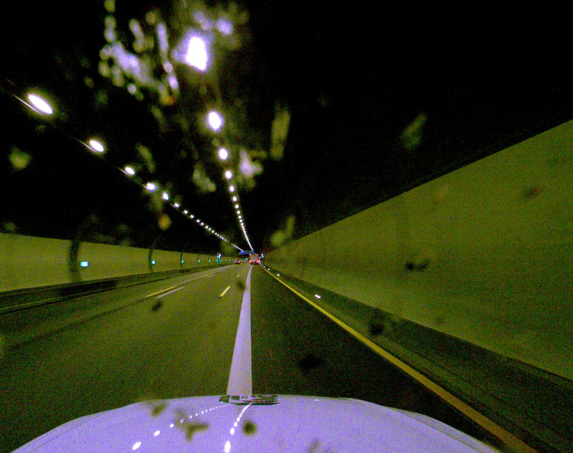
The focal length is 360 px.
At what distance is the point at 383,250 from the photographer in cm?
1093

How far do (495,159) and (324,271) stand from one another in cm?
1332

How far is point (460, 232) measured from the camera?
716 cm

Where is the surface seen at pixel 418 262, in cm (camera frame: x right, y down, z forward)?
(298, 84, 881)

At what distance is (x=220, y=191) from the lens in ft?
112

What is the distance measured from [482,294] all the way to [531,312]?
1074 mm

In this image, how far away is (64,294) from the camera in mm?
13149

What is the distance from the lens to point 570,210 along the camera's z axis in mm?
4877

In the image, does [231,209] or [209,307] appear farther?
[231,209]

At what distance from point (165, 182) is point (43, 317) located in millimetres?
21027

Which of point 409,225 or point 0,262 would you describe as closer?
point 409,225

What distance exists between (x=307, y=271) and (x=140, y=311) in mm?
15257

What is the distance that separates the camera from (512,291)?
5.66m

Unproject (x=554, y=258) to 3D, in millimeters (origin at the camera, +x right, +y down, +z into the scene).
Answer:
(3372, 432, 5046)

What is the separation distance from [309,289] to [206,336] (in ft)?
36.3

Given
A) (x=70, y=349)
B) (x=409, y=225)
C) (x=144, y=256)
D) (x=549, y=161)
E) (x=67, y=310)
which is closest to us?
(x=549, y=161)

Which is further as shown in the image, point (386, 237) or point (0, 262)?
point (0, 262)

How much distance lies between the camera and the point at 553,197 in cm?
511

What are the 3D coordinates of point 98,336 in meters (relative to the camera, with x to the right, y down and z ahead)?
(-3.83, 2.19, 6.73)

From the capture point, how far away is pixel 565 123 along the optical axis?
15.7 feet

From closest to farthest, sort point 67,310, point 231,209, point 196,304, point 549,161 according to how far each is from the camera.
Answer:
point 549,161 → point 67,310 → point 196,304 → point 231,209

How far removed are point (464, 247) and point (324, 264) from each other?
12.4 m

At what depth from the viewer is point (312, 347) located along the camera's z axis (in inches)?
243
